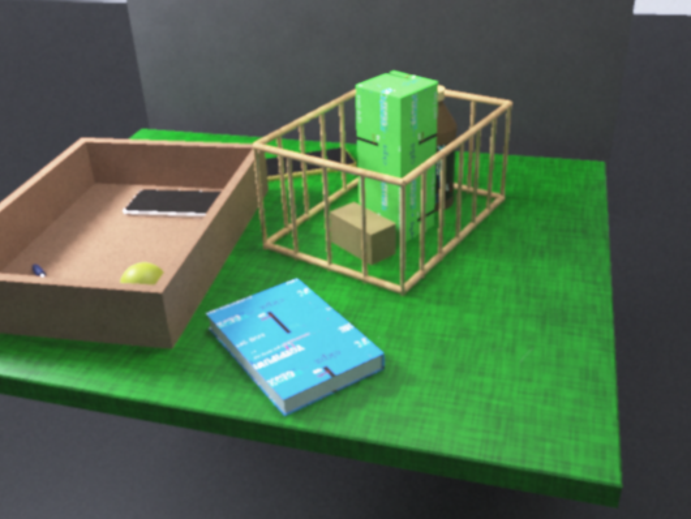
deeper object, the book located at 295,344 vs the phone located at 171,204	The phone.
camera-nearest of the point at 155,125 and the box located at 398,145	The box located at 398,145.
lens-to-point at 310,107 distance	133.2 centimetres.
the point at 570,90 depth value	119.7 centimetres.
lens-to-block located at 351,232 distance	96.3 centimetres.
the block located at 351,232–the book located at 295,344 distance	22.7 centimetres.
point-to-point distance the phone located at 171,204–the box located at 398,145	37.5 centimetres.
